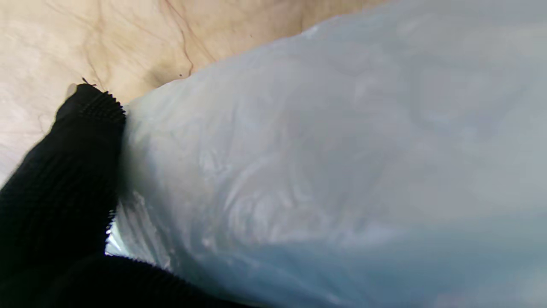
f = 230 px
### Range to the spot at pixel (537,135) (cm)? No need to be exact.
Estimated at 6 cm.

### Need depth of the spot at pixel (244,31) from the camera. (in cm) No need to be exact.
It's 9 cm away.

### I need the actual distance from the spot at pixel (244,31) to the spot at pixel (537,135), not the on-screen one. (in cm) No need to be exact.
They're about 10 cm apart.

